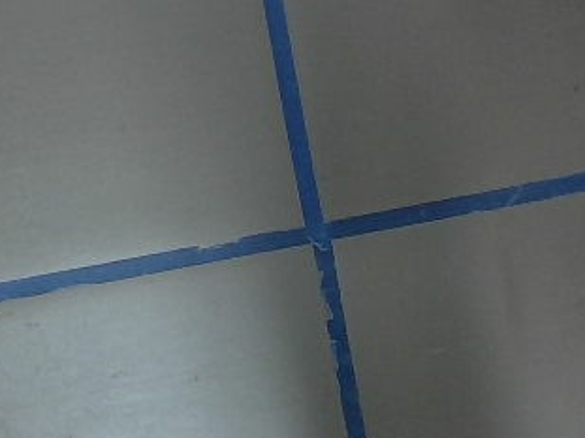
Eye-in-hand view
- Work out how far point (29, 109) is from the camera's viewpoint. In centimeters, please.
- 44.7 centimetres
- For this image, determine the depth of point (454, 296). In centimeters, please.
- 46.6 centimetres
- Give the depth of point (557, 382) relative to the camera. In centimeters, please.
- 47.1 centimetres
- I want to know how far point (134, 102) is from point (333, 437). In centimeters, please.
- 20.6 centimetres
